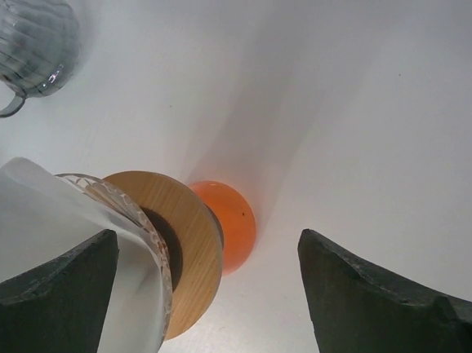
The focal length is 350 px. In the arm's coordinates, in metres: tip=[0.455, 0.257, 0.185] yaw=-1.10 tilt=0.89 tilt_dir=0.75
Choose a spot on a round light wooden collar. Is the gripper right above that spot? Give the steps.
Round light wooden collar: at (157, 191)
Where the gripper would land: (273, 205)
Offset right in the picture ≈ -0.042 m
Offset up in the picture ≈ 0.017 m
Picture right, in the arm's axes = (cos(yaw), sin(yaw)) = (cos(-1.10), sin(-1.10)) = (0.454, -0.891)
Picture up, in the arm's axes = (-sin(yaw), cos(yaw)) = (0.891, 0.454)
Move = offset right * picture right + offset up * picture up = -0.042 * (0.454, -0.891) + 0.017 * (0.891, 0.454) = (-0.004, 0.045) m
Goal = tip + move = (0.455, 0.257) + (-0.004, 0.045) = (0.451, 0.302) m
Length of the move = sqrt((-0.004)^2 + 0.045^2) = 0.045 m
Lined up (within 0.02 m)? 0.045 >= 0.02, so no
